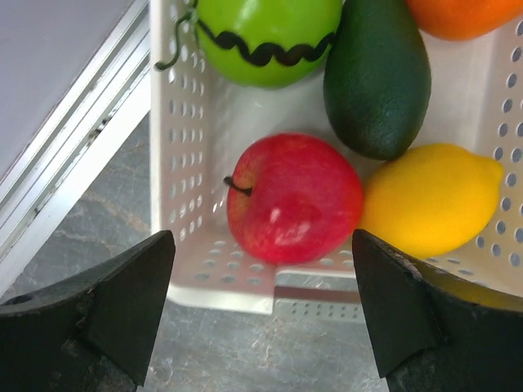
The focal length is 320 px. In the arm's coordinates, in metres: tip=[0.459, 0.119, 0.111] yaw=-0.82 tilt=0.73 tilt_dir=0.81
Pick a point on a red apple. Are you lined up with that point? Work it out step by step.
Red apple: pixel (295, 198)
Where the gripper would land if lowered straight down: (263, 228)
Offset right in the picture ≈ 0.016 m
Offset up in the picture ≈ 0.016 m
Picture right, in the arm's axes = (cos(yaw), sin(yaw)) = (cos(-0.82), sin(-0.82)) = (0.682, -0.731)
Picture up, in the arm's axes = (-sin(yaw), cos(yaw)) = (0.731, 0.682)
Move = offset right * picture right + offset up * picture up = 0.016 * (0.682, -0.731) + 0.016 * (0.731, 0.682) = (0.023, -0.001) m
Goal = tip + move = (0.459, 0.119) + (0.023, -0.001) = (0.482, 0.118) m
Distance to move = sqrt(0.023^2 + (-0.001)^2) = 0.023 m
Lined up (within 0.02 m)? 0.023 >= 0.02, so no
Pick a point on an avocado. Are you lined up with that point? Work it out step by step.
Avocado: pixel (377, 82)
Where the gripper would land if lowered straight down: (263, 228)
Offset right in the picture ≈ 0.060 m
Offset up in the picture ≈ 0.076 m
Picture right, in the arm's axes = (cos(yaw), sin(yaw)) = (cos(-0.82), sin(-0.82)) = (0.682, -0.731)
Picture up, in the arm's axes = (-sin(yaw), cos(yaw)) = (0.731, 0.682)
Move = offset right * picture right + offset up * picture up = 0.060 * (0.682, -0.731) + 0.076 * (0.731, 0.682) = (0.096, 0.008) m
Goal = tip + move = (0.459, 0.119) + (0.096, 0.008) = (0.555, 0.127) m
Distance to move = sqrt(0.096^2 + 0.008^2) = 0.096 m
Lined up (within 0.02 m)? 0.096 >= 0.02, so no
